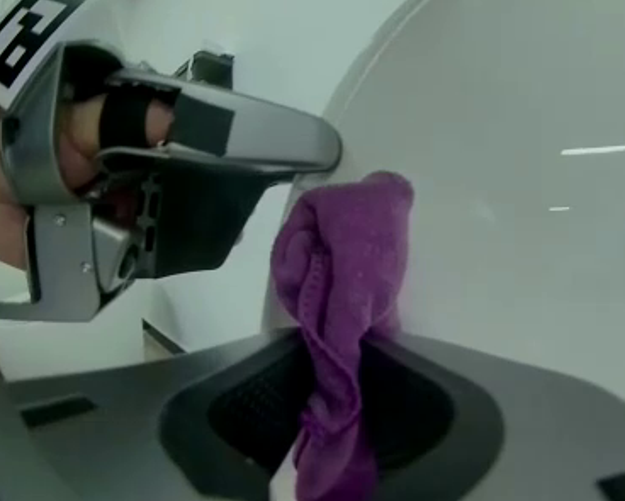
The distance from the camera to the point at [243, 92] minus the distance to the cloth located at [340, 277] comes out to 475 mm.
The depth gap between the point at [189, 65] and the farther point at [177, 55] is 218 mm.
The distance between the camera and the point at [262, 84] comes out to 533 mm.
Going straight from the point at [281, 352] to the cloth located at [340, 277] covers 35 mm.
The picture puts the point at [281, 352] at a depth of 93 mm.
The distance between the lens and the point at [335, 398] is 101 mm.
